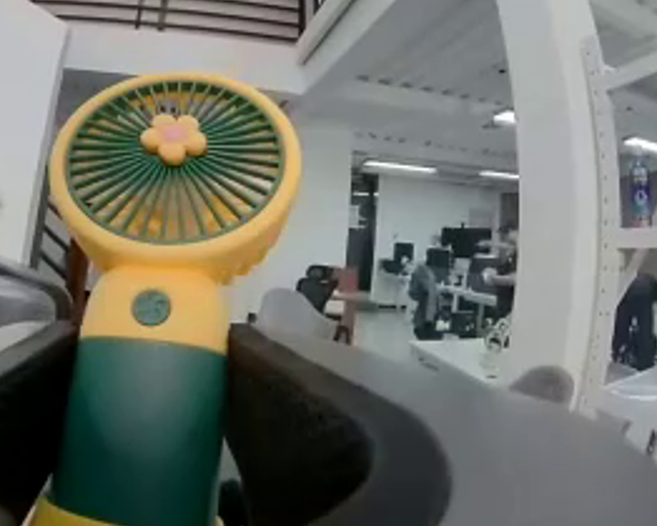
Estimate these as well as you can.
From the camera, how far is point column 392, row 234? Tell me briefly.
Point column 392, row 234 is at a depth of 6.23 m.
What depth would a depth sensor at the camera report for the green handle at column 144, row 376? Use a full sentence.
The green handle at column 144, row 376 appears at a camera distance of 0.09 m.
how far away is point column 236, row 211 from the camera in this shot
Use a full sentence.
In this image, the depth of point column 236, row 211 is roughly 0.10 m.
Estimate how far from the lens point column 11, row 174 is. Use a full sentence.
The photo places point column 11, row 174 at a depth of 1.32 m.
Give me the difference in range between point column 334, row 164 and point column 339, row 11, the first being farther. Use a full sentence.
Relative to the camera, point column 334, row 164 is deeper than point column 339, row 11 by 2.49 m.
